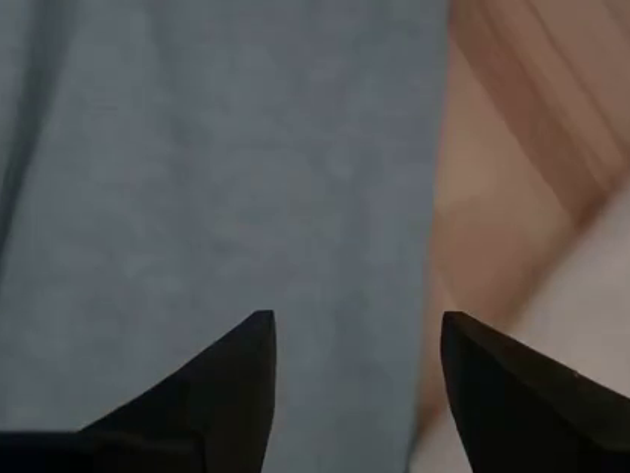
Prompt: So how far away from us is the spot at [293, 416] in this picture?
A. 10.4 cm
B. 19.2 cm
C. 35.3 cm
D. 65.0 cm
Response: B. 19.2 cm

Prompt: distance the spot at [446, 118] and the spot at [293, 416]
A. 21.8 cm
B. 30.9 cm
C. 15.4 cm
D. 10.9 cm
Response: C. 15.4 cm

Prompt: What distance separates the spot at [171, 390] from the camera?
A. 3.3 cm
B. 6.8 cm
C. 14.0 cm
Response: B. 6.8 cm

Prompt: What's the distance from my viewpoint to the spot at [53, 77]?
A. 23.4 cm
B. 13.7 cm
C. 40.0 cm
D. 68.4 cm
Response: A. 23.4 cm

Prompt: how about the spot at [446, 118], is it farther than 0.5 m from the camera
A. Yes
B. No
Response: B. No

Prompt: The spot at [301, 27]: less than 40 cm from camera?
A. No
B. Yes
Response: B. Yes

